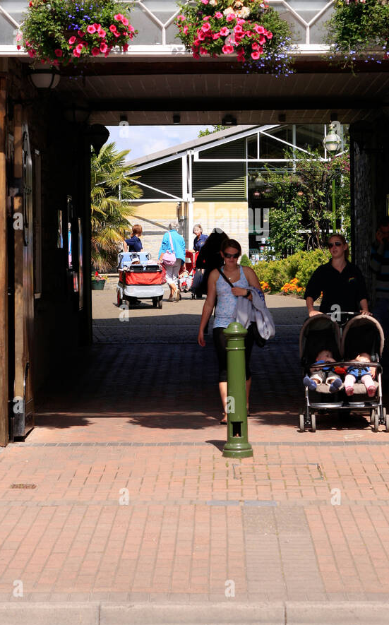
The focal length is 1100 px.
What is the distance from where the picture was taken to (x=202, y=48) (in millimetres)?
9034

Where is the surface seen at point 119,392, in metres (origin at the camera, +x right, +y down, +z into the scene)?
(-0.92, 0.98, 13.72)

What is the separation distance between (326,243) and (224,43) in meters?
25.3

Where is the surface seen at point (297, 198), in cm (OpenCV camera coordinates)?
(327, -361, 3483)

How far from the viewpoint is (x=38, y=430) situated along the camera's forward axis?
36.9 feet

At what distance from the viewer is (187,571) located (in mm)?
6522

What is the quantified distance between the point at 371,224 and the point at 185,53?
346 inches

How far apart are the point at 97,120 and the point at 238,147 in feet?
72.3

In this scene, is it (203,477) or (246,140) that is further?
(246,140)

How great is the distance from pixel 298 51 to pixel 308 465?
3.61 metres

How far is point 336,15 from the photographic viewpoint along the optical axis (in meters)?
9.21

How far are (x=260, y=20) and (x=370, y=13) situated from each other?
92cm

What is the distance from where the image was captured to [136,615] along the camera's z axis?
5.92m

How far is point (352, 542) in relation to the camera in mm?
7103

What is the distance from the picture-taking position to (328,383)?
1066 centimetres

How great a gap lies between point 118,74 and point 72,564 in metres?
5.89

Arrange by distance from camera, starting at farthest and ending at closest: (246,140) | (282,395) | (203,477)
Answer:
(246,140) → (282,395) → (203,477)

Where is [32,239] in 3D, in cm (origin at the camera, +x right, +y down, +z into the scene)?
(-172, -78, 1170)

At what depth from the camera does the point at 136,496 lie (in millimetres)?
8415

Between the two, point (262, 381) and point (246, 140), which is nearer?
point (262, 381)

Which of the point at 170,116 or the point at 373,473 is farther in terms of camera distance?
the point at 170,116

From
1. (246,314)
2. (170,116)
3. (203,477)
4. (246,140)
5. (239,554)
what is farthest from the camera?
(246,140)

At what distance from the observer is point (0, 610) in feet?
19.6
